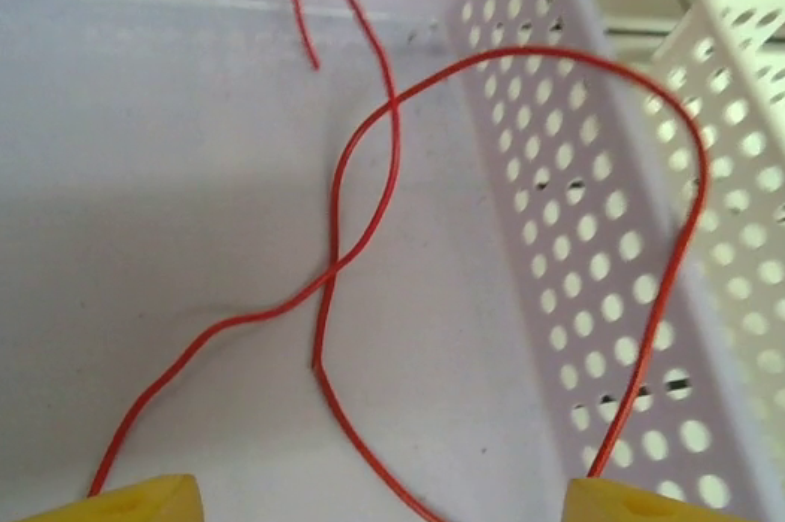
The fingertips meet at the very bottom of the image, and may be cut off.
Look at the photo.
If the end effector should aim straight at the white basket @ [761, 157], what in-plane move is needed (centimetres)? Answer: 13.7 cm to the right, 2.2 cm up
